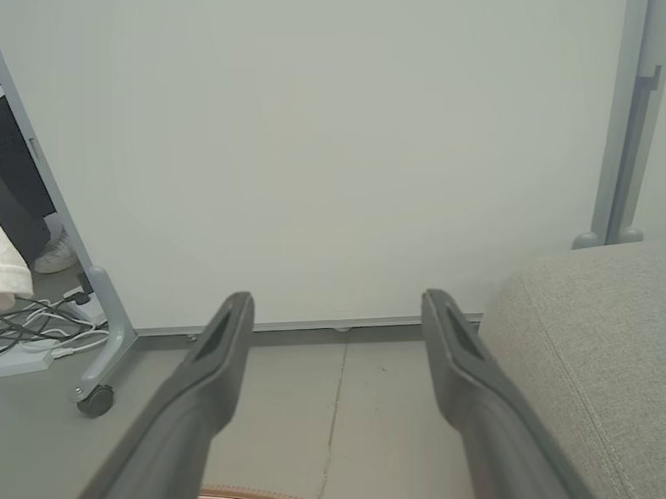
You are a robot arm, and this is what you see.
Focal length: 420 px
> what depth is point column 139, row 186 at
30.2 in
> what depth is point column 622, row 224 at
28.6 in
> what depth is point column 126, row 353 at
36.0 in
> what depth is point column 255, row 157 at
28.5 in
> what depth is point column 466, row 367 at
3.3 in
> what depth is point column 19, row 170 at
53.8 in
